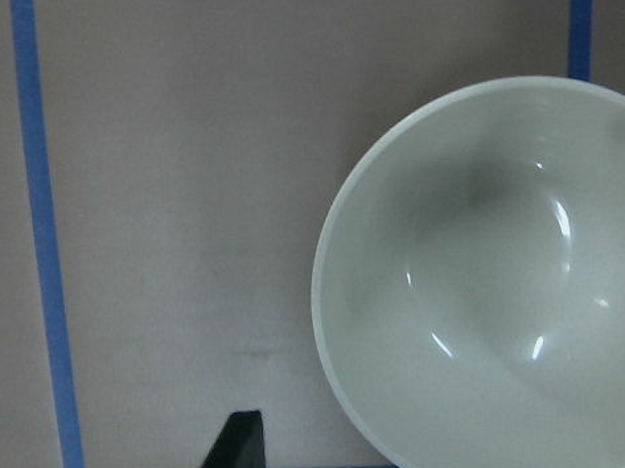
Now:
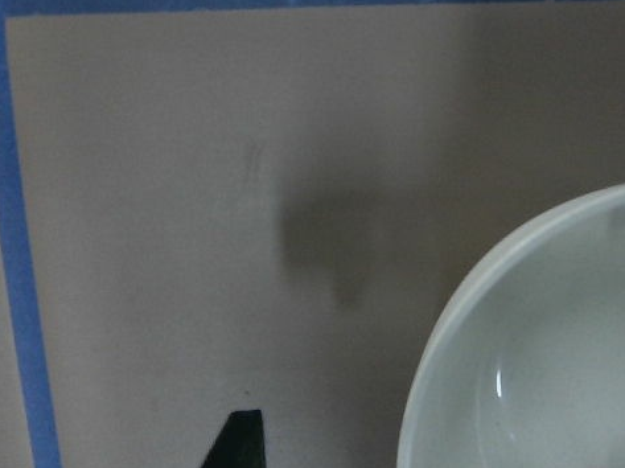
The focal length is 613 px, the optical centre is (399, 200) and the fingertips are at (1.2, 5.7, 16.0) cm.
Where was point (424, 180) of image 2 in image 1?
[355, 102]
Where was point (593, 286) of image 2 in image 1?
[484, 188]
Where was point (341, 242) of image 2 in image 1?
[292, 151]
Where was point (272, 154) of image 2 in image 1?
[237, 80]
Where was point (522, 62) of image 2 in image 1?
[433, 11]
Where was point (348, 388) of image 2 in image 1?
[295, 269]
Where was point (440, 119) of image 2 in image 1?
[367, 54]
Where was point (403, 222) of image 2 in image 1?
[339, 135]
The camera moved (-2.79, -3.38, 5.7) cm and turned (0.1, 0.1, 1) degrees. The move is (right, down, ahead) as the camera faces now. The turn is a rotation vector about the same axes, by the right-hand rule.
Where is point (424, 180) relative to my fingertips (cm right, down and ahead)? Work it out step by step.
In image 1: (355, 102)
Lens distortion: small
Corrected for the turn = (355, 102) rotated by (-0.1, -0.1, -1) degrees = (352, 104)
Parallax in y = 104 - 180 = -76 px
Pixels from centre = 104 - 200 = -96 px
Depth = (focal length × move down - pixels from centre × move ahead) / parallax = (613 × (-3.38) - (-96) × 5.7) / (-76) = (-2071.94 - (-547.2)) / (-76) = -1524.74 / (-76) = 20.1 cm
Right of the camera = (x - centre x) × depth / focal length = (424 - 399) × 20.1 / 613 = 0.8 cm
Down from the camera = (y - centre y) × depth / focal length = (180 - 200) × 20.1 / 613 = -0.7 cm
From the fingertips = (right, down, depth) - fingertips = (0.8, -0.7, 20.1) - (1.2, 5.7, 16.0) = (-0.4, -6.4, 4.1) cm
Between the fingers? no
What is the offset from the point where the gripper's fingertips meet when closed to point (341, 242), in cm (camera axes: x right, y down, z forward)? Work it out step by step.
In image 1: (292, 151)
Lens distortion: small
Corrected for the turn = (292, 151) rotated by (-0.1, -0.1, -1) degrees = (290, 154)
Parallax in y = 154 - 242 = -88 px
Pixels from centre = 154 - 200 = -46 px
Depth = (focal length × move down - pixels from centre × move ahead) / parallax = (613 × (-3.38) - (-46) × 5.7) / (-88) = (-2071.94 - (-262.2)) / (-88) = -1809.74 / (-88) = 20.6 cm
Right of the camera = (x - centre x) × depth / focal length = (341 - 399) × 20.6 / 613 = -1.9 cm
Down from the camera = (y - centre y) × depth / focal length = (242 - 200) × 20.6 / 613 = 1.4 cm
From the fingertips = (right, down, depth) - fingertips = (-1.9, 1.4, 20.6) - (1.2, 5.7, 16.0) = (-3.1, -4.3, 4.6) cm
Between the fingers? no
